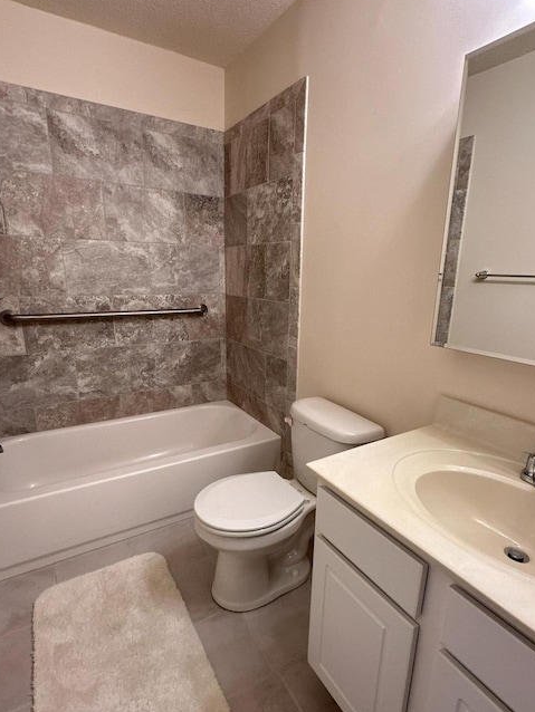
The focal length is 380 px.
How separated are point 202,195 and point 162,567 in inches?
83.4

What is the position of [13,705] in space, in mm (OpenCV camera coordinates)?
(-791, 1100, 1174)

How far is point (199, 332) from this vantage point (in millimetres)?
2603

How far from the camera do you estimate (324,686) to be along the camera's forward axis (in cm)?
120

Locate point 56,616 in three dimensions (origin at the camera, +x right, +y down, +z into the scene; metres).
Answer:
(-0.83, 1.03, 1.48)

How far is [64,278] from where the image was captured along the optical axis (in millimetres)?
2154

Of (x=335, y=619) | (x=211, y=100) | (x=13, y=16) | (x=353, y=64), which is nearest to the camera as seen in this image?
(x=335, y=619)

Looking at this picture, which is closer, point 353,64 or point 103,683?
point 103,683

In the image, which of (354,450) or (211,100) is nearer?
(354,450)

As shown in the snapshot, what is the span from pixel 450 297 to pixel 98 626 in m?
1.74

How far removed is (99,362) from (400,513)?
6.68ft

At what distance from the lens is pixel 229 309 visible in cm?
260

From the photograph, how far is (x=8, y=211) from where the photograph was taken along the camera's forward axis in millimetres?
1981

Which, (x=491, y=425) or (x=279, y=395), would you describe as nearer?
(x=491, y=425)

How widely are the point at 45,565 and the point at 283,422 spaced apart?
132cm

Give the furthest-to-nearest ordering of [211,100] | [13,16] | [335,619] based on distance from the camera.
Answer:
[211,100], [13,16], [335,619]

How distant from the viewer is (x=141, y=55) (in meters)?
2.16

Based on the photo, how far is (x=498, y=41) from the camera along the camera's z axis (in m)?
0.98

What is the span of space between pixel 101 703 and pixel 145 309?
1.86m

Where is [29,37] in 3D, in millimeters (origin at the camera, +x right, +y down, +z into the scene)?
(-1126, -1510, 1908)

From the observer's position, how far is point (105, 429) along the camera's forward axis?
2357mm

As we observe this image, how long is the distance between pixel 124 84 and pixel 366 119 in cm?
148

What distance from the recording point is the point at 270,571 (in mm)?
1614
